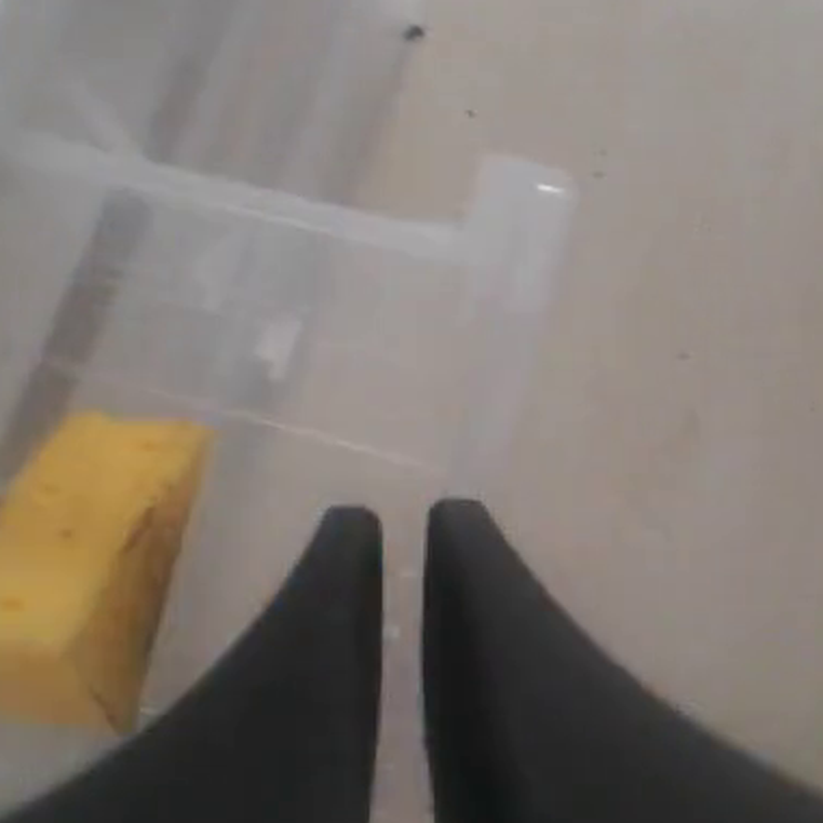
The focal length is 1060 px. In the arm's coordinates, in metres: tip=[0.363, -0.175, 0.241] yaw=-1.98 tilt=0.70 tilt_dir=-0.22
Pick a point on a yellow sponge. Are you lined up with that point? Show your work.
Yellow sponge: at (37, 621)
Where the gripper would land if lowered straight down: (520, 692)
Offset right in the image: about -0.080 m
Offset up in the image: about 0.009 m
Image right, in the arm's axes = (cos(yaw), sin(yaw)) = (cos(-1.98), sin(-1.98)) = (-0.398, -0.917)
Image up, in the arm's axes = (-sin(yaw), cos(yaw)) = (0.917, -0.398)
Move = offset right * image right + offset up * image up = -0.080 * (-0.398, -0.917) + 0.009 * (0.917, -0.398) = (0.040, 0.070) m
Goal = tip + move = (0.363, -0.175) + (0.040, 0.070) = (0.403, -0.105) m
Length of the move = sqrt(0.040^2 + 0.070^2) = 0.081 m
Lined up (within 0.02 m)? 0.081 >= 0.02, so no
